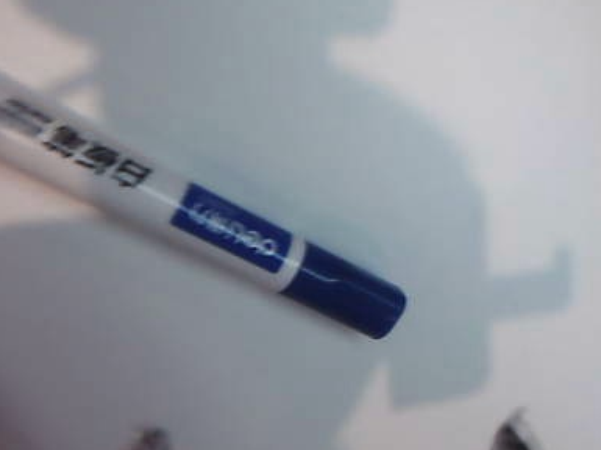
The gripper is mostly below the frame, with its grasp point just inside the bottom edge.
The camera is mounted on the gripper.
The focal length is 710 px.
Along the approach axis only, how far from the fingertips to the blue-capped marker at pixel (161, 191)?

6.9 cm from the fingertips.

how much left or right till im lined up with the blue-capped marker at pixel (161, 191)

4.7 cm left to line up with the blue-capped marker at pixel (161, 191).

